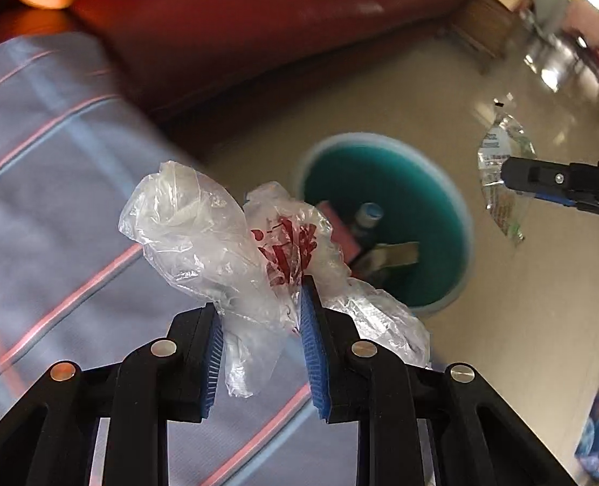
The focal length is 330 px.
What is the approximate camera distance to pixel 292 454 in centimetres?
17.7

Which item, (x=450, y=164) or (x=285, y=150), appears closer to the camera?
(x=285, y=150)

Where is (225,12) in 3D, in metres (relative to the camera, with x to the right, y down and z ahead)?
(-0.127, -0.424, 0.493)

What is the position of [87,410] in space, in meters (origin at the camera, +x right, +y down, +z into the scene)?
(-0.049, 0.043, 0.061)

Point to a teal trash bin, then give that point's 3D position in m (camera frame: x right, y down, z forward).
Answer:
(447, 200), at (0.194, -0.051, 0.398)

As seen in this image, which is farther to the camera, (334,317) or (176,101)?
(176,101)

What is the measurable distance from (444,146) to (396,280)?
844 millimetres

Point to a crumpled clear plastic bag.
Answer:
(215, 248)

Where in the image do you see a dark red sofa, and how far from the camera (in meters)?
[248,0], 0.520 meters

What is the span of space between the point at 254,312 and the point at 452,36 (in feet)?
7.075

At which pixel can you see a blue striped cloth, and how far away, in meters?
(0, 189), 0.192 meters

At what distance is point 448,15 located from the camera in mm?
1174

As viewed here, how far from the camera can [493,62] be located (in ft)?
5.478

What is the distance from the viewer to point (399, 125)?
1.074 metres

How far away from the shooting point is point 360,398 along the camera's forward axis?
0.234ft

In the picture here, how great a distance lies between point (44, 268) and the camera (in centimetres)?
18.2

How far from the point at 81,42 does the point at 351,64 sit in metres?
0.752

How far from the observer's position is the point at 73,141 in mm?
228

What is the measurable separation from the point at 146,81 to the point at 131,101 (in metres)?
0.041

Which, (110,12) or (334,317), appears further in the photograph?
(110,12)

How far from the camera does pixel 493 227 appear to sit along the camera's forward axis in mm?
980
